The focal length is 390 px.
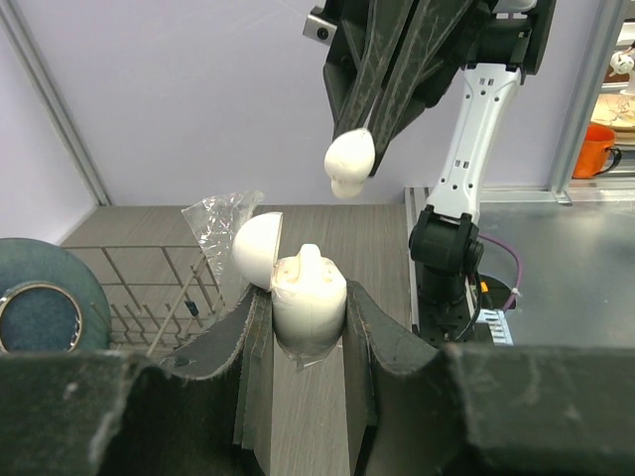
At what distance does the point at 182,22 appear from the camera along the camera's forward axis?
68.2cm

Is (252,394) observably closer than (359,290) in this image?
Yes

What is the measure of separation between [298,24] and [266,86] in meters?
0.12

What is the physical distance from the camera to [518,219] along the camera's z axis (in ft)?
2.33

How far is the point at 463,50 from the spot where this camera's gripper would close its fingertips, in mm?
132

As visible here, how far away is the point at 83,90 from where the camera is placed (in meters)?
0.79

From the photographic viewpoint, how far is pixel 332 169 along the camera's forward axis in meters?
0.13

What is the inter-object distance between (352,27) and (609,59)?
2.119 feet

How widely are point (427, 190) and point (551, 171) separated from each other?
9.32 inches

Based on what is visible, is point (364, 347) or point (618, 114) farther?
point (618, 114)

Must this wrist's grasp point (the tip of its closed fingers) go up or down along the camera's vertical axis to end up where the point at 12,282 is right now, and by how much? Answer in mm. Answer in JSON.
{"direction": "down", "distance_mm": 27}

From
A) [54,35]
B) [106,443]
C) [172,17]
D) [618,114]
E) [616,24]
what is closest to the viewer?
[106,443]

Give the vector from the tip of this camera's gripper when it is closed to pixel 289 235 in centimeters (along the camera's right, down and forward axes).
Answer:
(-5.3, -2.7, 59.3)

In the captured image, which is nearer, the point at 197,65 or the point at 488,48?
the point at 488,48

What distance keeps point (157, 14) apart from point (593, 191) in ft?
2.88

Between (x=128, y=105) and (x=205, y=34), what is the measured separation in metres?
0.23

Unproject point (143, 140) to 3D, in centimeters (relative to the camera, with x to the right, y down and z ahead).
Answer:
(-37.9, -21.6, 83.8)

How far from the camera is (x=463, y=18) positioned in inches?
6.46

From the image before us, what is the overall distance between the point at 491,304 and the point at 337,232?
297 mm

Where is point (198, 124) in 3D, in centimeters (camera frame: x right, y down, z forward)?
(-24.6, -23.7, 79.6)

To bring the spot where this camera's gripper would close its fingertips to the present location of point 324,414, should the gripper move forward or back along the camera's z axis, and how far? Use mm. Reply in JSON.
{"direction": "forward", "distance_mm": 306}

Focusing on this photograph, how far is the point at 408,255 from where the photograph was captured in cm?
66.5

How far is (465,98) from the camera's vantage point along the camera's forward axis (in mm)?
469

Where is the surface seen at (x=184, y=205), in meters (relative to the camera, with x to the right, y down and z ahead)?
(-0.305, -0.077, 0.880)

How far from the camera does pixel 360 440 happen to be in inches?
3.06

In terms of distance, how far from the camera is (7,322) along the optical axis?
0.40 m

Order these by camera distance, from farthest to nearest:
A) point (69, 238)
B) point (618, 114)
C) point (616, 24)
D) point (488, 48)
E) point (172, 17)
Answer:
point (618, 114) → point (69, 238) → point (172, 17) → point (616, 24) → point (488, 48)
